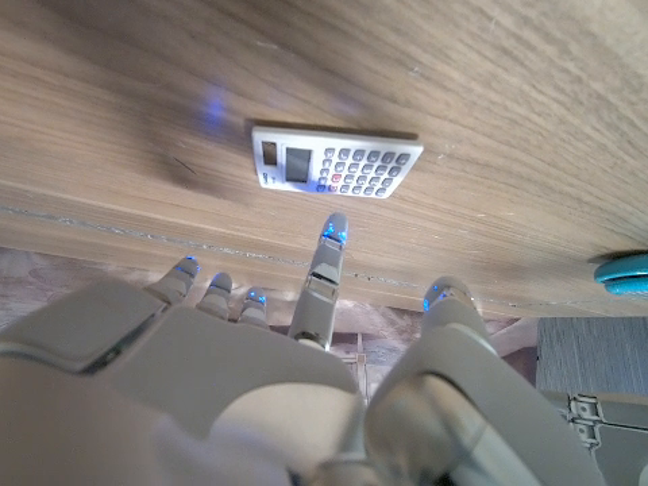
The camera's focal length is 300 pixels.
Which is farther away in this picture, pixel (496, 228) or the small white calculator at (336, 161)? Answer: pixel (496, 228)
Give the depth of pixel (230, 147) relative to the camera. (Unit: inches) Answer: about 6.6 inches
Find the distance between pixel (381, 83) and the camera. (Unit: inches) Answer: about 5.0 inches
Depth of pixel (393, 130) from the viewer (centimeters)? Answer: about 15.3 centimeters
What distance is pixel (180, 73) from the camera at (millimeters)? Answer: about 119 millimeters
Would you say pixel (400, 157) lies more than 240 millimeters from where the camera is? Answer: no
